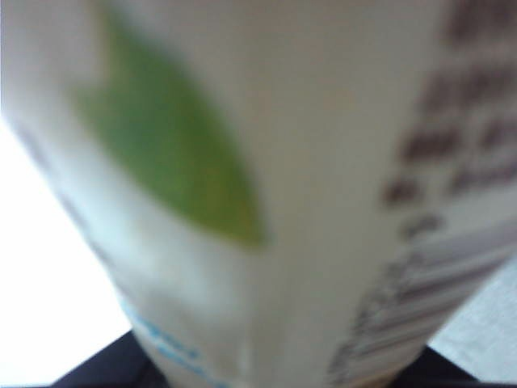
Input: Length of the green leaf at (149,115) (longest side)?
[a] 0.025 m
[b] 0.013 m
Output: [a]
Input: Camera distance of the green leaf at (149,115)?
[a] 0.074 m
[b] 0.039 m
Output: [b]
